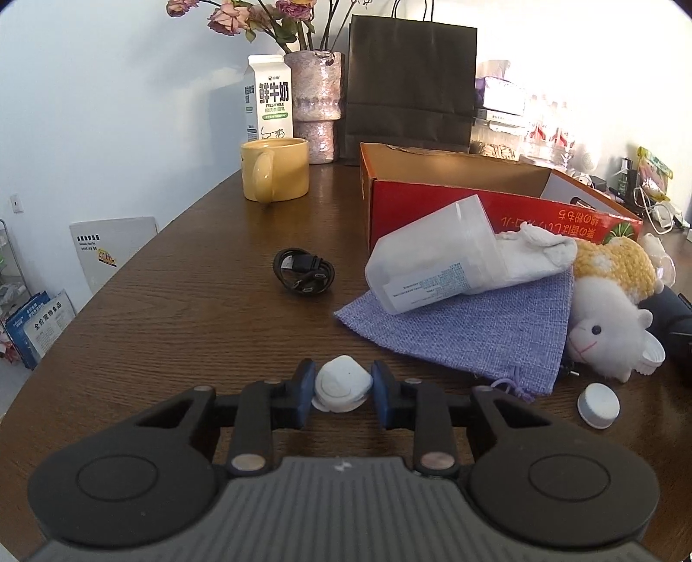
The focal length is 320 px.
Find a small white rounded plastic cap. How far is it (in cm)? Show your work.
Pixel: (342, 382)
Opposite edges: (339, 413), (347, 355)
Span in pixels = √((347 − 339)² + (413 − 355)²) = 59 px
Real span ≈ 2.7 cm
Depth = focal length × real span / span in pixels = 320 × 2.7 / 59 = 14.6 cm
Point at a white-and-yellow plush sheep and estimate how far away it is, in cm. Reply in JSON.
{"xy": [610, 312], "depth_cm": 15.2}
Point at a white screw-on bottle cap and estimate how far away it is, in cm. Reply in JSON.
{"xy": [598, 405], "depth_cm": 13.3}
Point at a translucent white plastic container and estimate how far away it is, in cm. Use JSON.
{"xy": [437, 263], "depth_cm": 17.9}
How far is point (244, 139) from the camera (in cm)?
70.2
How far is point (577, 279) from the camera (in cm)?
18.5
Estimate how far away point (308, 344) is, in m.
0.195
